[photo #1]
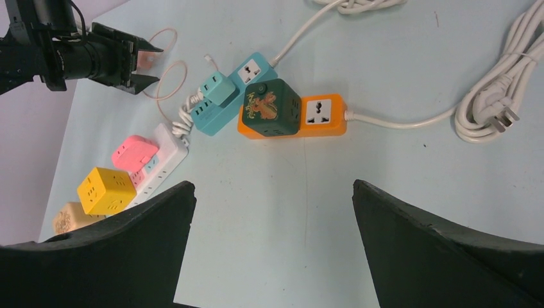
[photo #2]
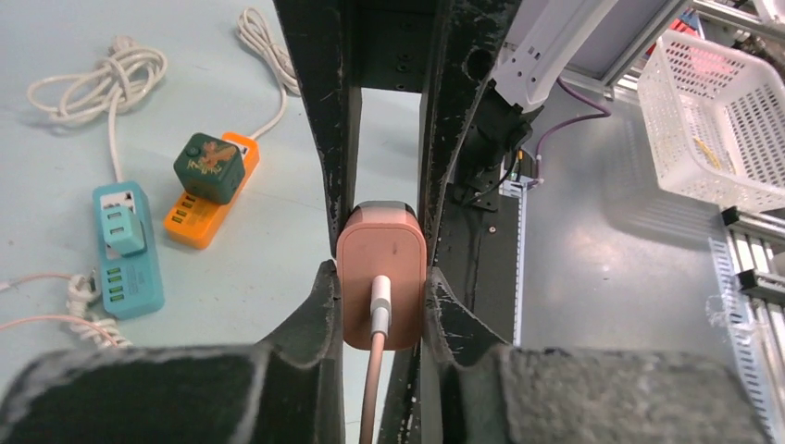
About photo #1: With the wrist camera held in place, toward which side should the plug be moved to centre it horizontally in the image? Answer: Left.
